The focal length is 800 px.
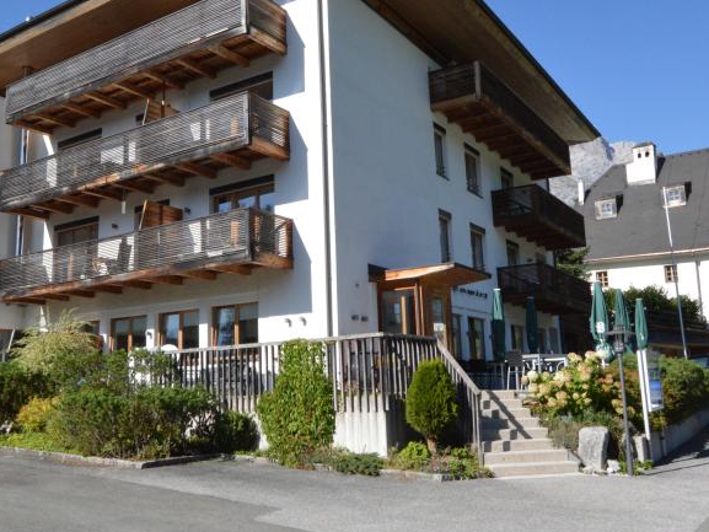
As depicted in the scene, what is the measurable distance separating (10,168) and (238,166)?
8.45 meters

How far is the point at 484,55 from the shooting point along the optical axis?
26404 mm

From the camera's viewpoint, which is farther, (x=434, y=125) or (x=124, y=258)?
(x=434, y=125)

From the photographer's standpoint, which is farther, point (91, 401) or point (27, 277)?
point (27, 277)

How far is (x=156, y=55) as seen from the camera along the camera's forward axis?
20.3 metres

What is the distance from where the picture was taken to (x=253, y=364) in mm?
15860

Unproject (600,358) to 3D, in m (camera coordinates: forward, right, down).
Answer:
(15.60, 4.70, 1.76)

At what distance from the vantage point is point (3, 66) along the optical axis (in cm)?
2511

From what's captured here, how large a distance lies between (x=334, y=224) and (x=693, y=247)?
35813 millimetres

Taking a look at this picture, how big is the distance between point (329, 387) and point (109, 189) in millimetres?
10921

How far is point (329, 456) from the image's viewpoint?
1368 cm

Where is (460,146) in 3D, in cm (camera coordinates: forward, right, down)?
(2640, 347, -393)

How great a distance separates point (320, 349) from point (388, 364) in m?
1.42

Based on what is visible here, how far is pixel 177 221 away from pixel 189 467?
26.8ft

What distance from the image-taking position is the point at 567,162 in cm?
3180

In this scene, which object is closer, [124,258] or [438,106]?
[124,258]

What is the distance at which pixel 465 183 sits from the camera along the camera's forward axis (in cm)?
2634

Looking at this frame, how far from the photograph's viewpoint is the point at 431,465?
1289cm

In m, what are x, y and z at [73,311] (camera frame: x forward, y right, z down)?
(23.38, -8.40, 1.36)

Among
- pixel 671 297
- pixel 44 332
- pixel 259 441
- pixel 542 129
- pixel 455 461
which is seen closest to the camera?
pixel 455 461

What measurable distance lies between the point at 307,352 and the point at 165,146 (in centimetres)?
799

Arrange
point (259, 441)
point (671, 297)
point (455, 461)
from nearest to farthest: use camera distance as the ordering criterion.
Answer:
point (455, 461)
point (259, 441)
point (671, 297)

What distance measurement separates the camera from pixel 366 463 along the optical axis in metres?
13.0
